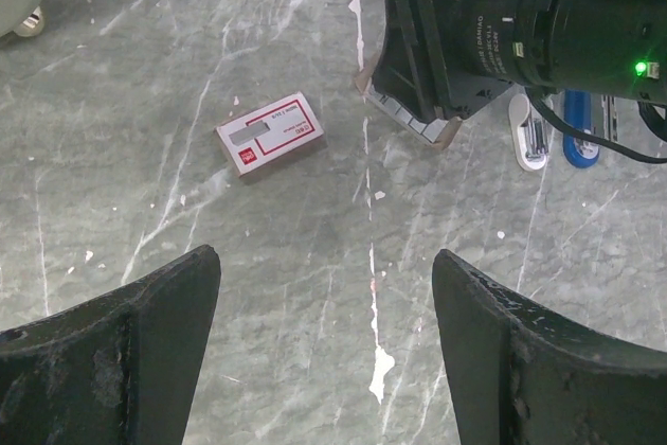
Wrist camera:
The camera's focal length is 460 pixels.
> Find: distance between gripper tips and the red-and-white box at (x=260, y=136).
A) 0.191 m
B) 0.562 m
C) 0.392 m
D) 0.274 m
A
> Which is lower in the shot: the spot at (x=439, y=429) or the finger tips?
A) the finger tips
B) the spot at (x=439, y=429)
B
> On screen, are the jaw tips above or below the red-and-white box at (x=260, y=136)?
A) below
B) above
A
